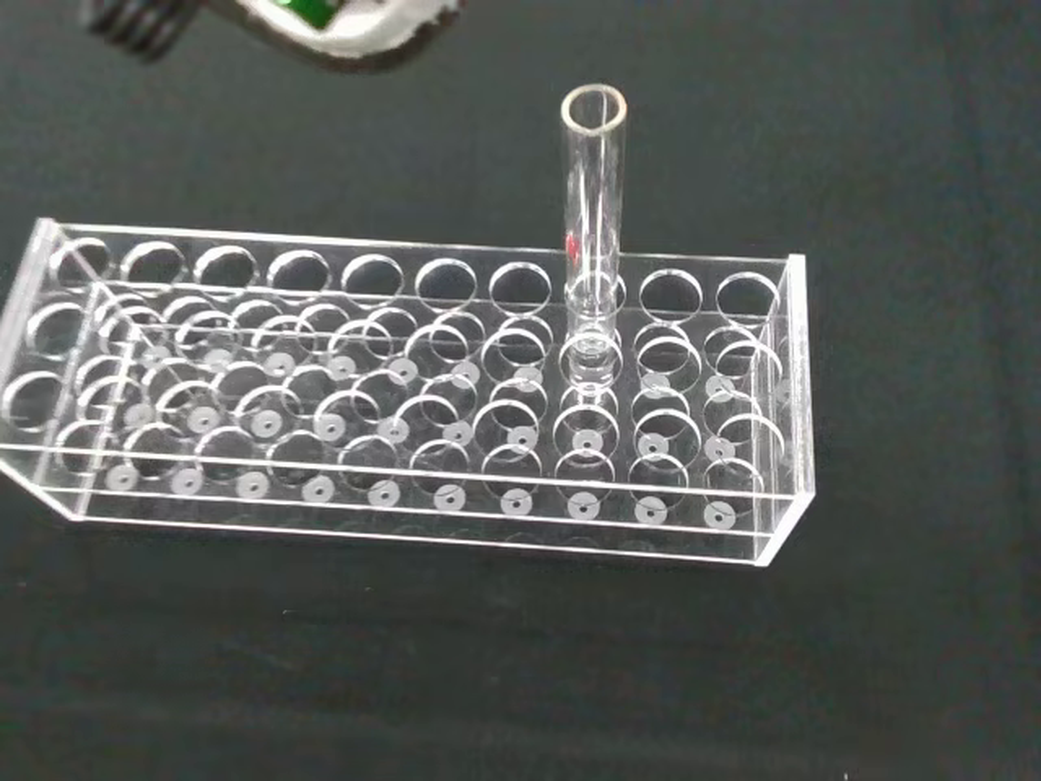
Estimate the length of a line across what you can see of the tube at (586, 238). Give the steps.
Actual size ≈ 1.6 cm
Endpoints: (565, 238), (618, 238)
Size in pixels = 618 − 565 = 53 px
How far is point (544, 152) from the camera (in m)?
0.430
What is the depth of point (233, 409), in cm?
37.6
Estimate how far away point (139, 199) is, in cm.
42.6
